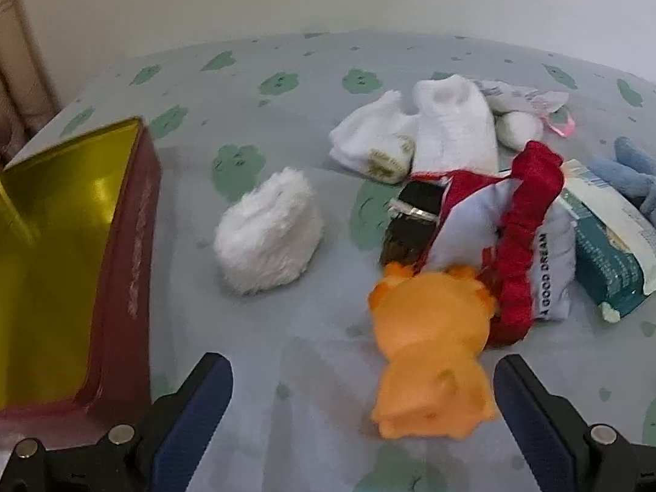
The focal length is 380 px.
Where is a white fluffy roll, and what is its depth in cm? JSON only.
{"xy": [269, 240], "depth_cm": 18.5}
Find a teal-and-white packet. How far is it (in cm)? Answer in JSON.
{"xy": [612, 245], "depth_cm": 20.8}
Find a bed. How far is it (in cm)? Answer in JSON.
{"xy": [308, 336], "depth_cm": 19.1}
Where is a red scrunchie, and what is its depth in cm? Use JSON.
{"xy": [524, 251], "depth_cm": 19.1}
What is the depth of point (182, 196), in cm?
26.3
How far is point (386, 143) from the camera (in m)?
0.265
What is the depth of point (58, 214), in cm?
25.1
